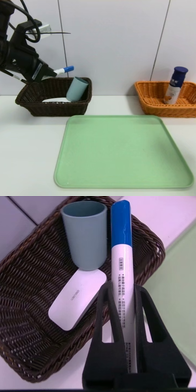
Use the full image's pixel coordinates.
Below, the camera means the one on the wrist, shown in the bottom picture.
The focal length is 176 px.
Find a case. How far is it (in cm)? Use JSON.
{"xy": [76, 299], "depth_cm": 32.9}
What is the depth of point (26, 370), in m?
0.262
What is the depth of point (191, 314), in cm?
32.7
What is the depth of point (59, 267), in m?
0.381
